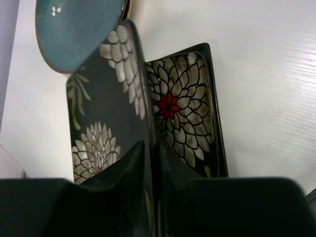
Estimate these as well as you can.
left or right of the gripper, the held plate at x=106, y=113?
Answer:
left
Determine the axial distance between the fingertips and the held plate at x=106, y=113. [cm] Number only.
Answer:
6.1
